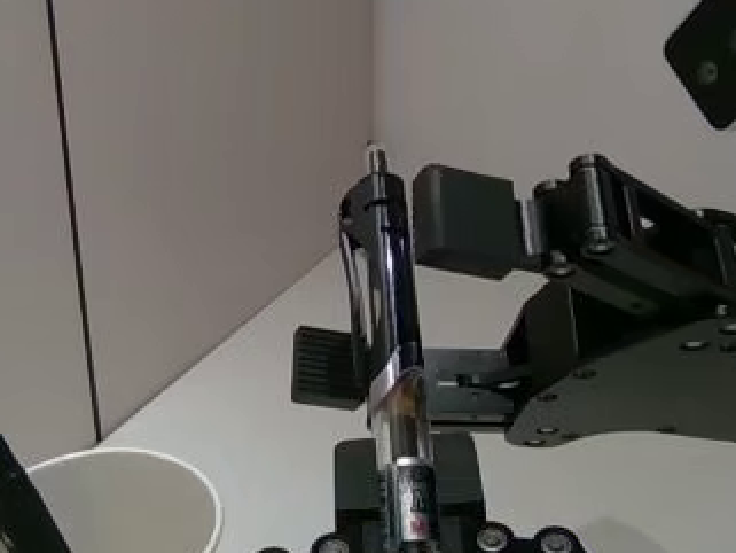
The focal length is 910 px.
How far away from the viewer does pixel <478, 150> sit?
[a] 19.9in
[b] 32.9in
b
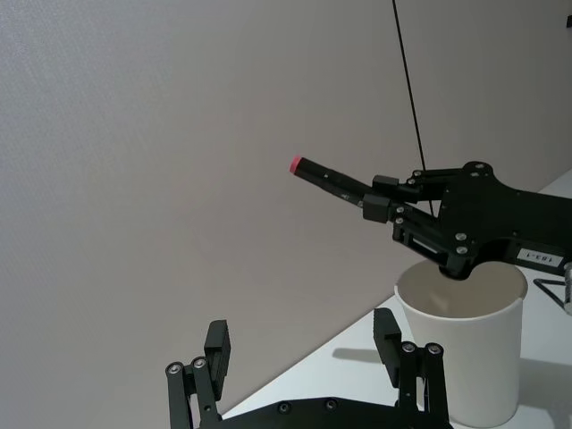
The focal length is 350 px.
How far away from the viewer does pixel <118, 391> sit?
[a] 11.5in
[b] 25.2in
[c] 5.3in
a
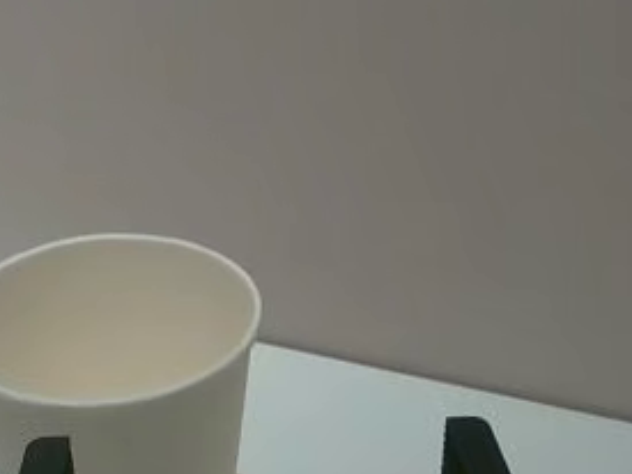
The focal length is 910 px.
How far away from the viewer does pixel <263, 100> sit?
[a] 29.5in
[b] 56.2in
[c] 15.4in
c
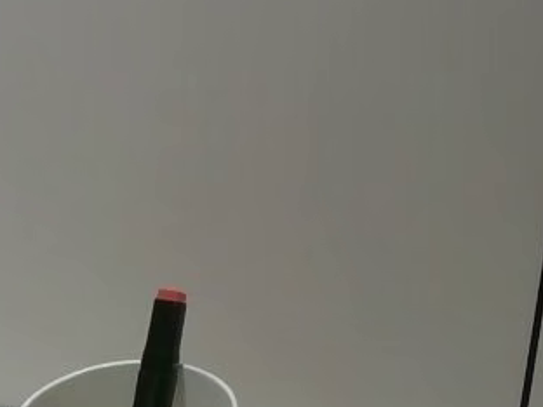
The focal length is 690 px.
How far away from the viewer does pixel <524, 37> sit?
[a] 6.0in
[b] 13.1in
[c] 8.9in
b
